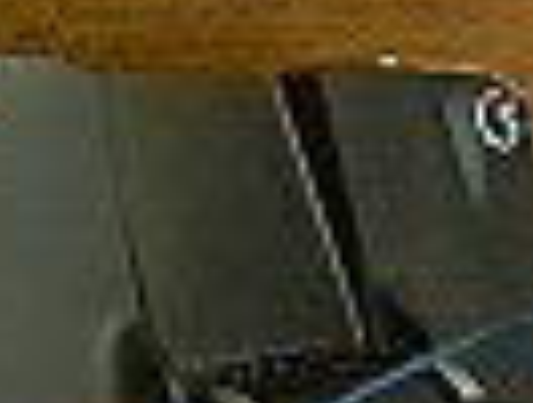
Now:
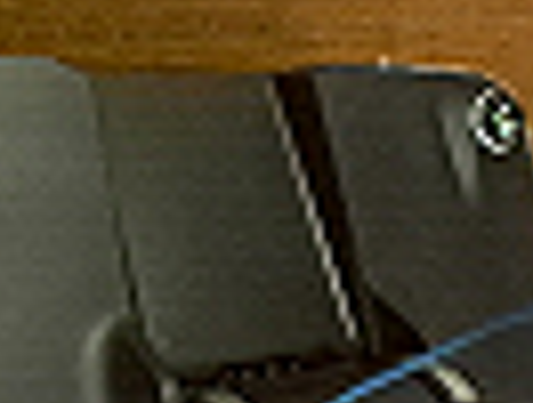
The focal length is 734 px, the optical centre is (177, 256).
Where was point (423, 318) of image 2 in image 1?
[431, 318]
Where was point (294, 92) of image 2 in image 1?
[302, 93]
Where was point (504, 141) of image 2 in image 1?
[511, 140]
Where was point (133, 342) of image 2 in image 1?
[141, 342]
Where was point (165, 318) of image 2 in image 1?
[172, 317]
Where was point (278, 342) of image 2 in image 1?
[286, 341]
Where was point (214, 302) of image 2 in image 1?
[221, 302]
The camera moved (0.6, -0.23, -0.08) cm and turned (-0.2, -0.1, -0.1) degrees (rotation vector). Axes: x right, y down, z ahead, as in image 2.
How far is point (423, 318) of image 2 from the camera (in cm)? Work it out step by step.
Same point in image 1: (431, 318)
Lens distortion: small
Without the rotation = (431, 318) rotated by (0.2, 0.1, 0.1) degrees = (432, 316)
Disparity in x = 432 - 423 = 9 px, too small to triangulate
Estimated depth ≈ 57.5 cm
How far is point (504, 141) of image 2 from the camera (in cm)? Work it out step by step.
Same point in image 1: (511, 140)
Lens distortion: small
Without the rotation = (511, 140) rotated by (0.2, 0.1, 0.1) degrees = (513, 138)
Disparity in x = 513 - 504 = 9 px, too small to triangulate
Estimated depth ≈ 65.4 cm
